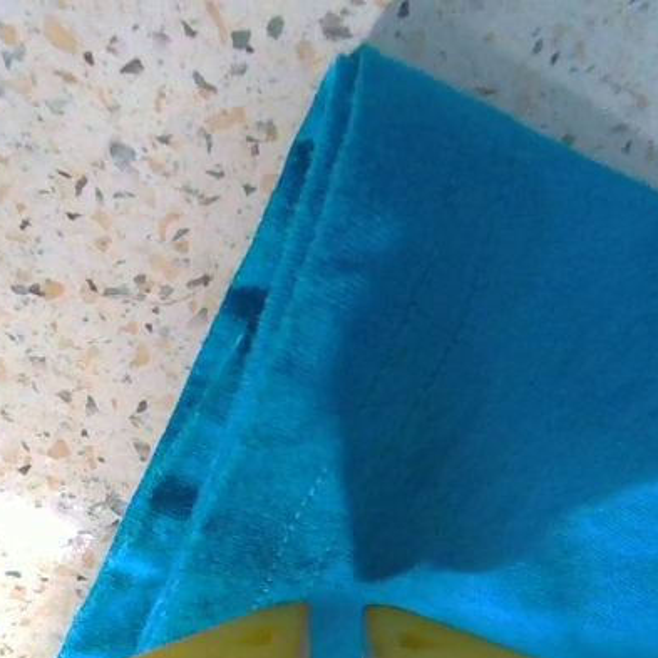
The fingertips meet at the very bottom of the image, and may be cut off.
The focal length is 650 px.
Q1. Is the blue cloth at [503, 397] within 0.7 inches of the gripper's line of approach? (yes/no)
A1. no

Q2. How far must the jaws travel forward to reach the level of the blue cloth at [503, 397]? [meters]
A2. 0.012

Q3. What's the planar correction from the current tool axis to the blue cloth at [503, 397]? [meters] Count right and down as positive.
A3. 0.022, -0.033

